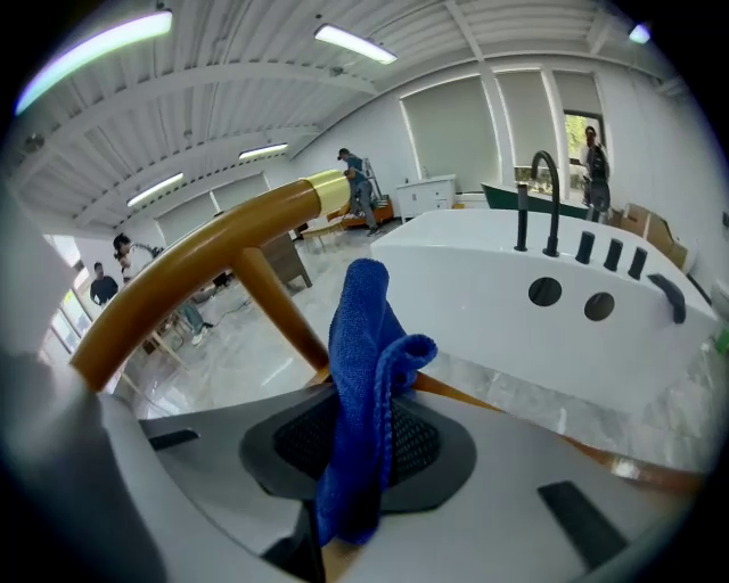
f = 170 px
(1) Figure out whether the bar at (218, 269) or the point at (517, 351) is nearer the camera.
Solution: the bar at (218, 269)
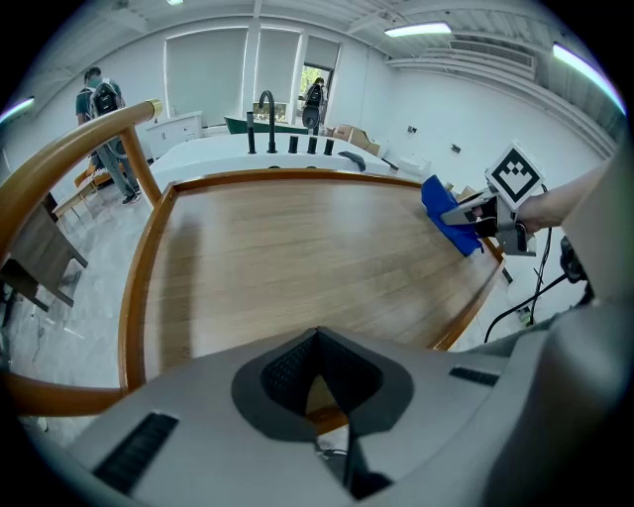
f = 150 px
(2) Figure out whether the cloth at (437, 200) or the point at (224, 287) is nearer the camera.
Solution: the point at (224, 287)
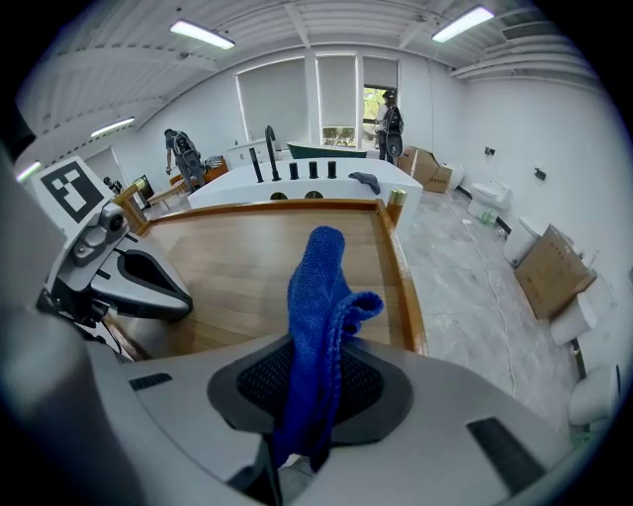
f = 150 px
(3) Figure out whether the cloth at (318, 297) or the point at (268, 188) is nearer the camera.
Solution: the cloth at (318, 297)
